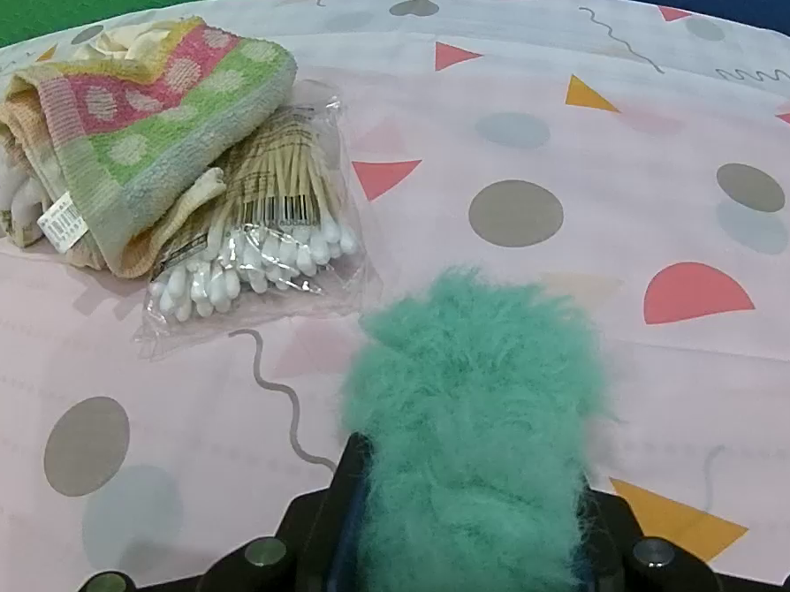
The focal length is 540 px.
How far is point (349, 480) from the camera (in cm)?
9.4
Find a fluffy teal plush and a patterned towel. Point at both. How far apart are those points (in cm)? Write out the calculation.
Fluffy teal plush: at (475, 386), depth: about 10.8 cm
Patterned towel: at (127, 134), depth: about 14.2 cm
Gap across the image: about 12.7 cm
Depth gap = 14.2 - 10.8 = 3.4 cm
Distance = sqrt(gap across the image^2 + depth gap^2) = sqrt(12.7^2 + 3.4^2) = 13.1 cm
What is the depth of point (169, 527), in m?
0.110
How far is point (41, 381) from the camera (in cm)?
13.5
